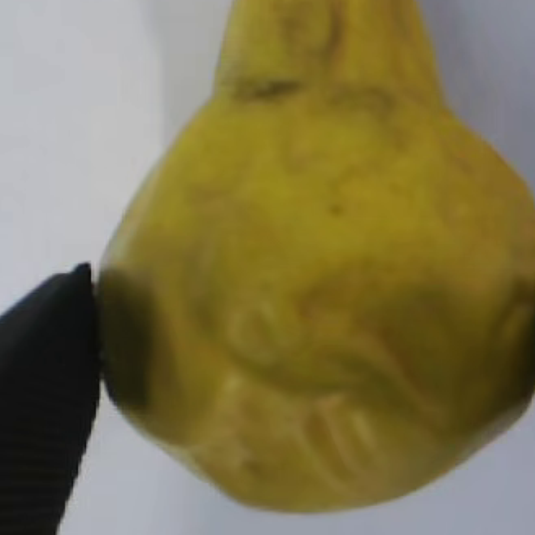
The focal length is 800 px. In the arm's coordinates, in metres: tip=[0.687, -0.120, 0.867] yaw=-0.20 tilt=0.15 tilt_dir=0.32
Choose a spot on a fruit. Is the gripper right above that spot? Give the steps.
Fruit: at (326, 267)
Where the gripper would land: (321, 321)
Offset right in the image ≈ -0.002 m
Offset up in the image ≈ 0.019 m
Image right, in the arm's axes = (cos(yaw), sin(yaw)) = (cos(-0.20), sin(-0.20)) = (0.980, -0.199)
Image up, in the arm's axes = (-sin(yaw), cos(yaw)) = (0.199, 0.980)
Move = offset right * image right + offset up * image up = -0.002 * (0.980, -0.199) + 0.019 * (0.199, 0.980) = (0.002, 0.019) m
New position = tip + move = (0.687, -0.120) + (0.002, 0.019) = (0.689, -0.101) m
Distance to move = sqrt(0.002^2 + 0.019^2) = 0.019 m
Lined up (within 0.02 m)? 0.019 < 0.02, so yes
